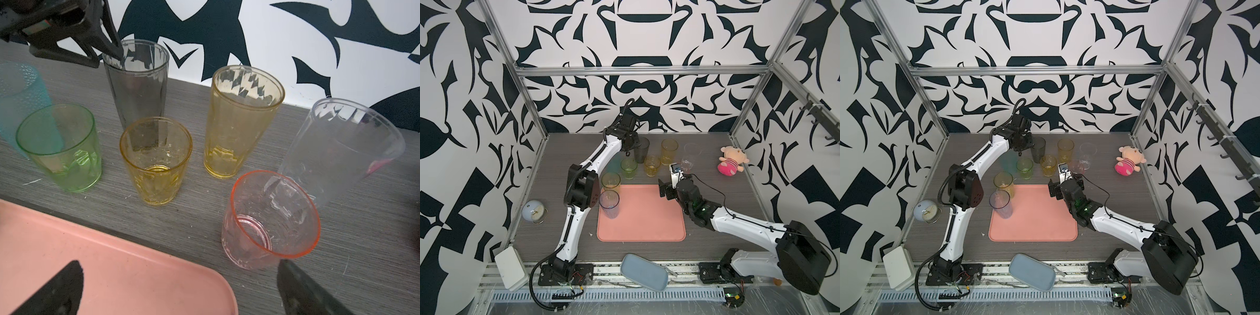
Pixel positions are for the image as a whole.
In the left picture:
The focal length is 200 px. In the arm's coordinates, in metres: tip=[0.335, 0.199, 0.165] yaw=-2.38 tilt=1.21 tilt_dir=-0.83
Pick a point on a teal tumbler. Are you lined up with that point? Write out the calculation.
Teal tumbler: pixel (7, 98)
Where the gripper would land, going straight down: (174, 313)
Gap right in the image: about -0.192 m
Gap up in the image: about 0.172 m
Image right, in the arm's axes = (cos(yaw), sin(yaw)) = (cos(-2.38), sin(-2.38)) = (-0.724, -0.690)
Image up, in the arm's axes = (-sin(yaw), cos(yaw)) = (0.690, -0.724)
Move = gap right * image right + gap up * image up = -0.192 * (-0.724, -0.690) + 0.172 * (0.690, -0.724) = (0.258, 0.008) m
Goal = tip + move = (0.335, 0.199) + (0.258, 0.008) = (0.593, 0.207) m
Length of the move = sqrt(0.258^2 + 0.008^2) = 0.258 m
Lined up (within 0.02 m)? 0.258 >= 0.02, so no
